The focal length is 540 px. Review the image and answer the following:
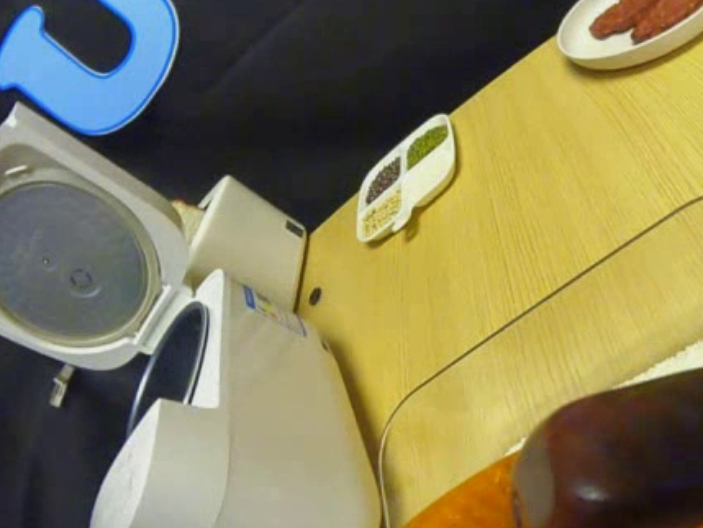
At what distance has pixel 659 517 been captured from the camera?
2.47 inches

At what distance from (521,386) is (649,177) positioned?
191mm

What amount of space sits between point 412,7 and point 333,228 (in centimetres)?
36.3

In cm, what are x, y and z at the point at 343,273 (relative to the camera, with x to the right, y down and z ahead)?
(-1.0, 1.2, 64.0)

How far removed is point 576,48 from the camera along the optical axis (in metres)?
0.476

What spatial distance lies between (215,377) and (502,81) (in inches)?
20.14

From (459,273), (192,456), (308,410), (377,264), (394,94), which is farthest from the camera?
(394,94)

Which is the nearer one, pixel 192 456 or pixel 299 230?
pixel 192 456

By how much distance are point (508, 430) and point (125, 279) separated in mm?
407

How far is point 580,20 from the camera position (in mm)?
494

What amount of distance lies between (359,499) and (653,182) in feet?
1.045

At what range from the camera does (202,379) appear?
0.331 m

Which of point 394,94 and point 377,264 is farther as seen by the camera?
point 394,94

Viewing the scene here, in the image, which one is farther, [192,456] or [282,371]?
[282,371]

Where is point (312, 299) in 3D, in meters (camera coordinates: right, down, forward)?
(-0.052, 0.050, 0.670)

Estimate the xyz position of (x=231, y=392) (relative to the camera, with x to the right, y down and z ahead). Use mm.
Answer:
(-79, 87, 311)

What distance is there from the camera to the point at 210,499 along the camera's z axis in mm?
253

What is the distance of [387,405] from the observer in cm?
43.0

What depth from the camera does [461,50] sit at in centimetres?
67.6

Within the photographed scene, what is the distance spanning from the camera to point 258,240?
68.0cm

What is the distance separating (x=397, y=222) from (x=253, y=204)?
252 millimetres

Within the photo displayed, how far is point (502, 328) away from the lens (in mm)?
368

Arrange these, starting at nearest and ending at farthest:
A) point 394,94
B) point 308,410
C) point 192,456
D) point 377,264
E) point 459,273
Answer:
point 192,456 < point 308,410 < point 459,273 < point 377,264 < point 394,94
